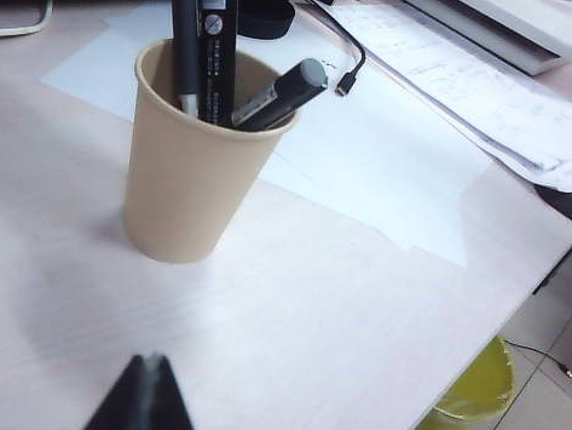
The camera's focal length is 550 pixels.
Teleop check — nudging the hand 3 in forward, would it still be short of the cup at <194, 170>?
Yes
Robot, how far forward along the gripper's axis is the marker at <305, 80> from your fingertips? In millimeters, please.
Projected onto the approach axis, the distance from the fingertips to the marker at <305, 80> comes to 124 mm.
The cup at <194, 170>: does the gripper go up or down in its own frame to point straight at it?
In the gripper's frame, the vertical direction toward the cup at <194, 170> is down.
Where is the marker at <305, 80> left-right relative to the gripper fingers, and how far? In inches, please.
In the left-right direction, the marker at <305, 80> is displaced from the claw by 1.7 in to the right.
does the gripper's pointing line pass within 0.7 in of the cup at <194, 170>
No
